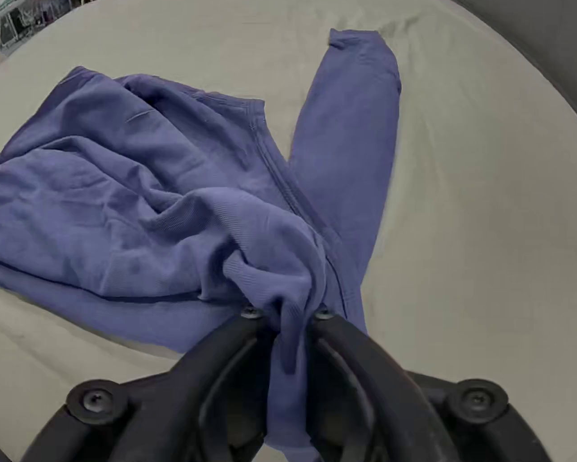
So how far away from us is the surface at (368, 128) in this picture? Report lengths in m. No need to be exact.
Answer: 0.20 metres.
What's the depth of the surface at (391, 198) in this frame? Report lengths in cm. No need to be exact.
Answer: 17 centimetres.
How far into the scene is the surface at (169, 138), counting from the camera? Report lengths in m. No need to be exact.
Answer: 0.16 metres.
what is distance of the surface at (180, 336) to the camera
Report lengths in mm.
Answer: 112 millimetres.
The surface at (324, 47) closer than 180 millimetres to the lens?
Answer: No.
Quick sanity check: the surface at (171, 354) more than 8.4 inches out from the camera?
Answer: No.
